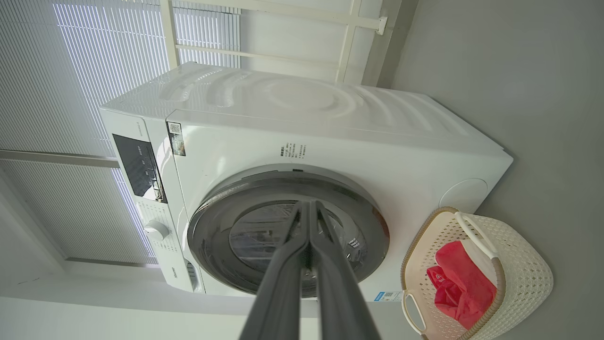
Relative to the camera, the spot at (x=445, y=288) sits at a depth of 18.5 inches.
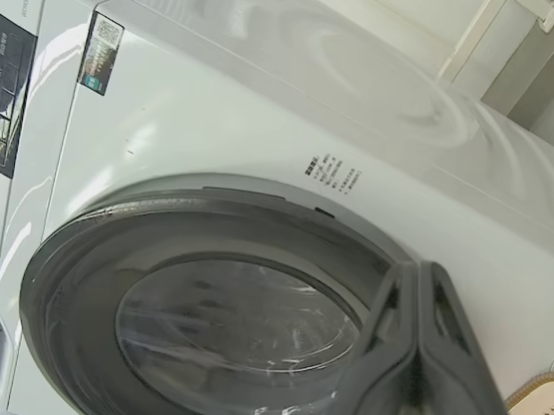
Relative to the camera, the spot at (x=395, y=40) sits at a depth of 45.8 inches.
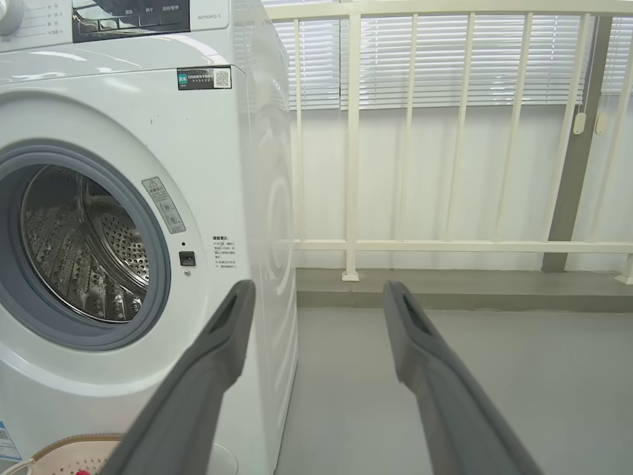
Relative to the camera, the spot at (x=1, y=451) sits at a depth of 22.2 inches.
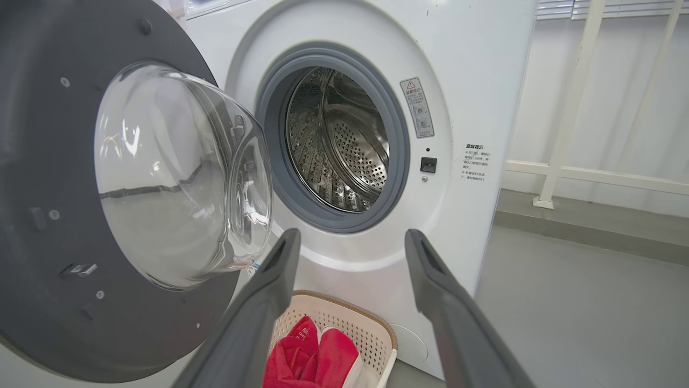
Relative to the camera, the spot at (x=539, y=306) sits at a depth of 26.5 inches.
